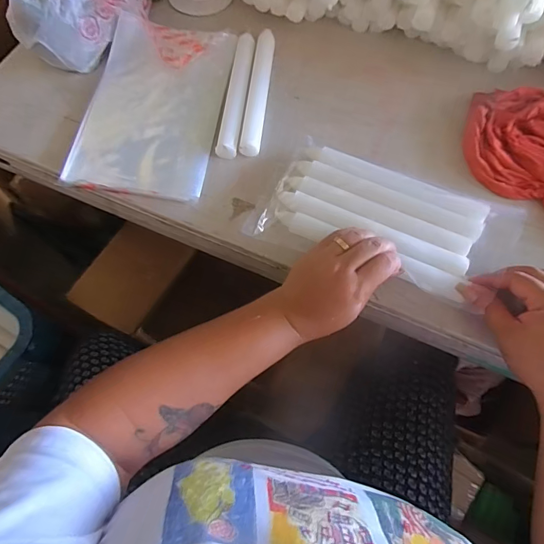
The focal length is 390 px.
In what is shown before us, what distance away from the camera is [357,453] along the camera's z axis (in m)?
0.483

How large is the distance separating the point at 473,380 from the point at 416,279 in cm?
51.4

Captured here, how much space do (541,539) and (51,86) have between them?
704mm

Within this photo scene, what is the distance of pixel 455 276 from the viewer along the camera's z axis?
373mm

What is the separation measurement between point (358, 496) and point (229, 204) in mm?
304

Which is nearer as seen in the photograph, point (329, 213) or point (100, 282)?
point (329, 213)

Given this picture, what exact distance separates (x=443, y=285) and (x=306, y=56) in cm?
35.6

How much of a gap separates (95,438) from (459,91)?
0.542m

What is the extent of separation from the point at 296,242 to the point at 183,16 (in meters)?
0.415

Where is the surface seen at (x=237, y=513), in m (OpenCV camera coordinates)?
(-0.020, 0.139, 0.227)

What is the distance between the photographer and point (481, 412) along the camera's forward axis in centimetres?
81.6

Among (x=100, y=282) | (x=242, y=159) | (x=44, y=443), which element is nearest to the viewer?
(x=44, y=443)

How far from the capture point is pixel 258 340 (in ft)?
1.143

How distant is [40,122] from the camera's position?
491 mm

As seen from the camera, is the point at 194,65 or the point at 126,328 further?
the point at 126,328

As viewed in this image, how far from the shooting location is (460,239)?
0.389 metres

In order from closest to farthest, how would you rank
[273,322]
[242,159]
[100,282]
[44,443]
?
[44,443] → [273,322] → [242,159] → [100,282]

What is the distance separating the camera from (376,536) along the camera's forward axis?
0.746ft

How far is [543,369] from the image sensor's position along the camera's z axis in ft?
1.062

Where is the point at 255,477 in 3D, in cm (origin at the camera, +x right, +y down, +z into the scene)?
(-1.1, 13.7, 26.2)

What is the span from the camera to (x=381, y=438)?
19.26 inches

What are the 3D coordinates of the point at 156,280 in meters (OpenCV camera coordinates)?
(-0.210, 0.016, 0.719)
